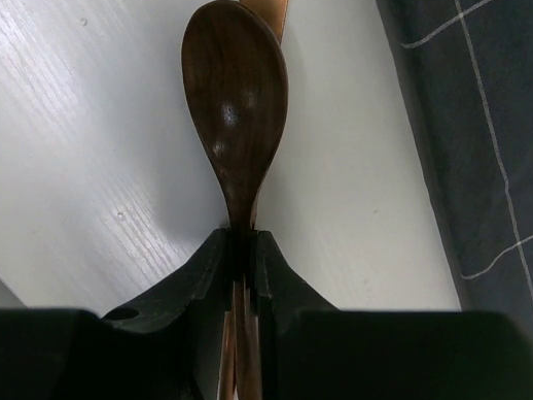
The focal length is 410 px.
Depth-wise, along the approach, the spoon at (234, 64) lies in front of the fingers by 1.9cm.
